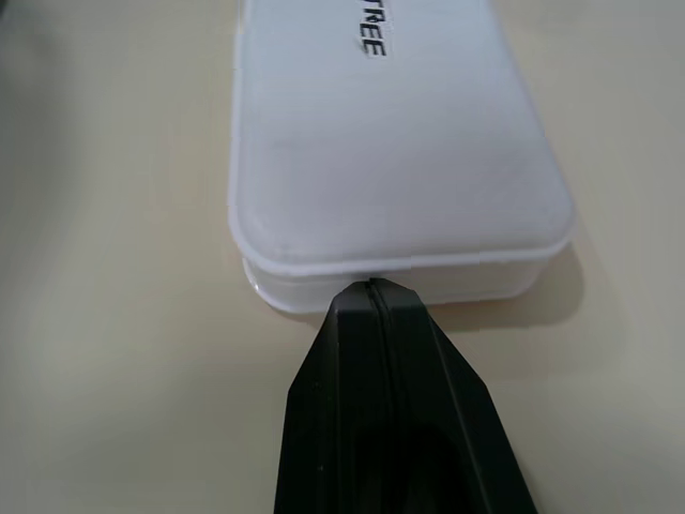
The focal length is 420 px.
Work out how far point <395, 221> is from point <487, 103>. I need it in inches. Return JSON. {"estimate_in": 1.8}
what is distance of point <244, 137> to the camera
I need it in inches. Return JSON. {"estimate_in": 3.9}
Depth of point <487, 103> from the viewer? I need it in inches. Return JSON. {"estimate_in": 4.2}
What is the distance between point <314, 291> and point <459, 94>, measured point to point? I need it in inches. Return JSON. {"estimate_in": 2.5}
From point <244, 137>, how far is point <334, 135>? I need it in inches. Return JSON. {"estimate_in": 0.8}
